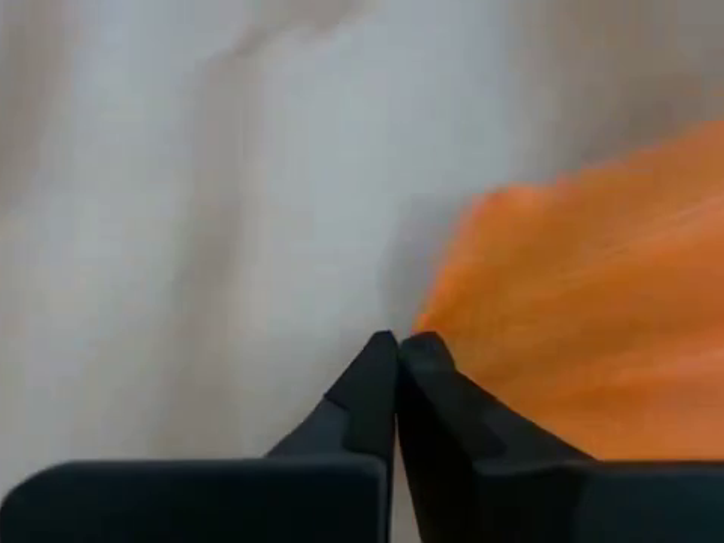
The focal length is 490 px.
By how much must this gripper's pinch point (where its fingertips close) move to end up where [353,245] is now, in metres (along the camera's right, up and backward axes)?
(-0.010, 0.025, -0.006)

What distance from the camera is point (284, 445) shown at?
62mm

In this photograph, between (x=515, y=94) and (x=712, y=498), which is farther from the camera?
(x=515, y=94)

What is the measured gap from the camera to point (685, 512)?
3.7 cm

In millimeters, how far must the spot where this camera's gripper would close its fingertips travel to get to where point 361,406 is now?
38

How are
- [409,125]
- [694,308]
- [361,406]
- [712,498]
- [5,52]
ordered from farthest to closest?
[5,52] > [409,125] > [694,308] > [361,406] > [712,498]

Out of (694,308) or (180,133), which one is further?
(180,133)

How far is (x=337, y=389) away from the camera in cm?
7.9

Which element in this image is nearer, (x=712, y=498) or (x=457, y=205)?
(x=712, y=498)

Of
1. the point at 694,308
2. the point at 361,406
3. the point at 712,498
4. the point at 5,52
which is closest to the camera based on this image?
the point at 712,498

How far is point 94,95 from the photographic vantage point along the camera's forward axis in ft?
0.462

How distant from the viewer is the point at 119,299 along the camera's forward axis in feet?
0.403

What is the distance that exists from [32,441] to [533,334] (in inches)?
4.80

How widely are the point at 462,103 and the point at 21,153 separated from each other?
0.127 m

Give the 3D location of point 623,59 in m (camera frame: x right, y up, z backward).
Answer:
(0.060, 0.049, -0.114)

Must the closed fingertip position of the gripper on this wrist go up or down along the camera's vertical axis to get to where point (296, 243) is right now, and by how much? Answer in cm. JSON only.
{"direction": "up", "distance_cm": 2.6}

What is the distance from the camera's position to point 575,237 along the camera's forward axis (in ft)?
0.347

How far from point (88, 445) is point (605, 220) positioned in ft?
0.424

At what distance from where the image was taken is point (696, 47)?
0.366ft

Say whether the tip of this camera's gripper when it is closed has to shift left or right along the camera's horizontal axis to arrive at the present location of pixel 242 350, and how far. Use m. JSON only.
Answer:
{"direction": "left", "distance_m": 0.036}

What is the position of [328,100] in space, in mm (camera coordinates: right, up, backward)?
(-9, 44, -126)

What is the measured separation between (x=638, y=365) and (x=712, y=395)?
0.044 feet

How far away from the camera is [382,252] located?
113 millimetres

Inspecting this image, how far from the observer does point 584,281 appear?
10.3cm

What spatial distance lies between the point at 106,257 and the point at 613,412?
12.4 cm

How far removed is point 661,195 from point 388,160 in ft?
0.195

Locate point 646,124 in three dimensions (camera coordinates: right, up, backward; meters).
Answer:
(0.063, 0.033, -0.109)
